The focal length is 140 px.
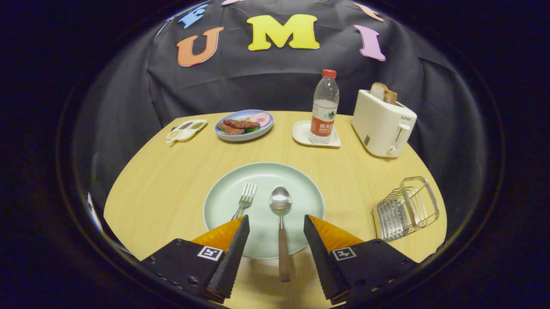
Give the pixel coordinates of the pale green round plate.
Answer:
(300, 189)

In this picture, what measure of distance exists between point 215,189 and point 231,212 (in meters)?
0.06

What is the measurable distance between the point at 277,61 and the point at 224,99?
362 millimetres

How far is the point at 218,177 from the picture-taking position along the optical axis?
289 millimetres

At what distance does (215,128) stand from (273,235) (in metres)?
0.39

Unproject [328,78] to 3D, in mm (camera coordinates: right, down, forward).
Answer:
(111, -204, 245)

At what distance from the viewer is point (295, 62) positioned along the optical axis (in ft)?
1.63

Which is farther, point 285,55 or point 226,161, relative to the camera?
point 285,55

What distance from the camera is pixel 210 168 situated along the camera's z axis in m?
0.31

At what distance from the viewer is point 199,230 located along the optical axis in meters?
0.19

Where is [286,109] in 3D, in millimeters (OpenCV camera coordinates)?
(40, -280, 663)

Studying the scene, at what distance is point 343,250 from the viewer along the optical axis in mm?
62

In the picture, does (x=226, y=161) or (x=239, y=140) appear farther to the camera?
(x=239, y=140)

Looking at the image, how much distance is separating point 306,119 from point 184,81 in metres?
0.74

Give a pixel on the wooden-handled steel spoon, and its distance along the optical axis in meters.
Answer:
(281,223), 0.199 meters

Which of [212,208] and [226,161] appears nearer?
[212,208]

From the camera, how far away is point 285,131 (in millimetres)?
440

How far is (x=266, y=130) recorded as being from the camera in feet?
1.34

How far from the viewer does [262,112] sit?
50.3 centimetres
